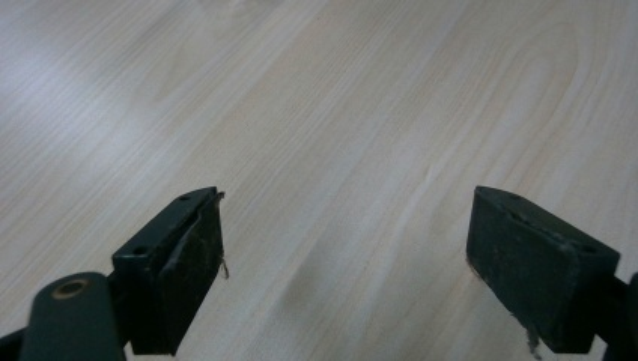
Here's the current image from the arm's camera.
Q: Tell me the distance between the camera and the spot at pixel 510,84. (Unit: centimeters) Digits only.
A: 14.8
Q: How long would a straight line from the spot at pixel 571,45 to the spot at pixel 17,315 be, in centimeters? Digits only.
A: 29.1
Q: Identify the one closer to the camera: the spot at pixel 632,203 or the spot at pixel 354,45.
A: spot at pixel 632,203
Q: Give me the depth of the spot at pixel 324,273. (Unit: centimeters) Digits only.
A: 13.1
